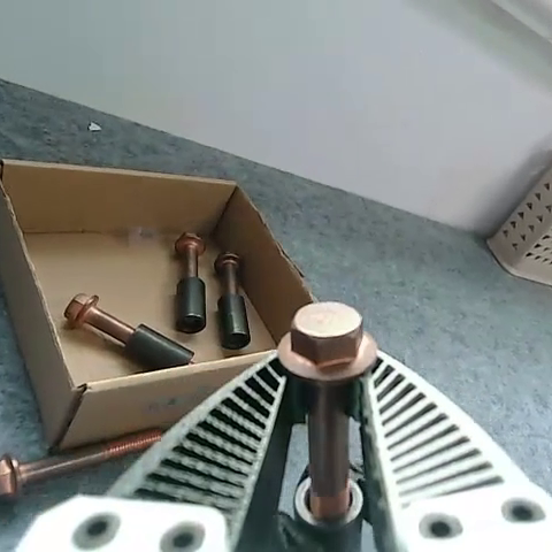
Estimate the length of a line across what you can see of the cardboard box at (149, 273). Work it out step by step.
Real size ≈ 16.2 cm
Edge pixels: (10, 316), (272, 237)
Size in pixels = sqrt((272 - 10)^2 + (316 - 237)^2) = 274 px
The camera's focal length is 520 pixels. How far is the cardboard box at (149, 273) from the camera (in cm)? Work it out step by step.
Depth = focal length * real size / size in pixels = 520 * 16.2 / 274 = 30.7 cm
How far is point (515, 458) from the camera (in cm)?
40.5
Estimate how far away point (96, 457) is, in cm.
23.6
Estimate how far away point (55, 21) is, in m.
0.39
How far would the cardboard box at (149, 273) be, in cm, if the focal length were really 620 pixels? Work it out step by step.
Depth = focal length * real size / size in pixels = 620 * 16.2 / 274 = 36.7 cm
